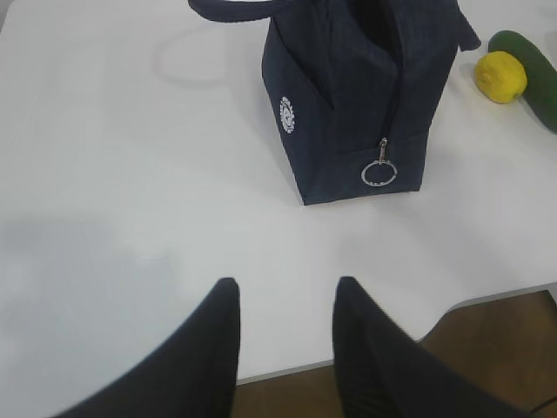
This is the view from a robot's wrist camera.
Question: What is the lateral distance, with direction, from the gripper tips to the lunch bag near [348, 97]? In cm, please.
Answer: Something like 4.8 centimeters right.

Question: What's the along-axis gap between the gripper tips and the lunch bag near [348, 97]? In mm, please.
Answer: About 224 millimeters along the axis.

